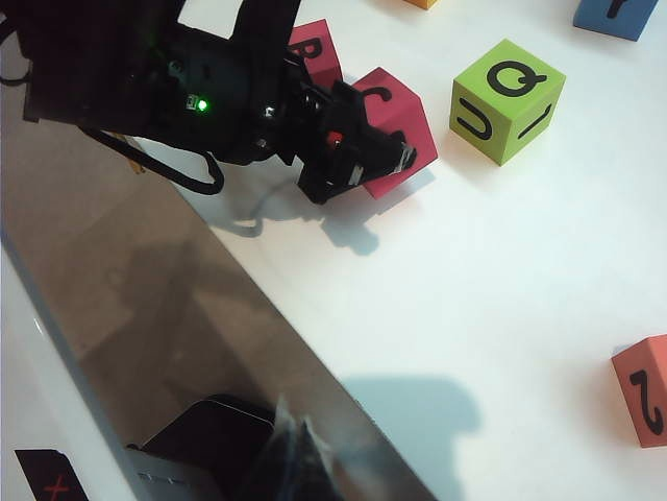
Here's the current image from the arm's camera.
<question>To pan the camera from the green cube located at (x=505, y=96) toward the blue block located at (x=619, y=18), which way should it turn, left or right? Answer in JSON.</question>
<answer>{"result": "right"}</answer>
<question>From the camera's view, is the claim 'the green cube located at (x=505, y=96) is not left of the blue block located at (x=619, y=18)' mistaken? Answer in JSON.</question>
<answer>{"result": "yes"}</answer>
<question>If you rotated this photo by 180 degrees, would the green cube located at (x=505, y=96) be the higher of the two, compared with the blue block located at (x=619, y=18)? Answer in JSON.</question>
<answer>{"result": "yes"}</answer>
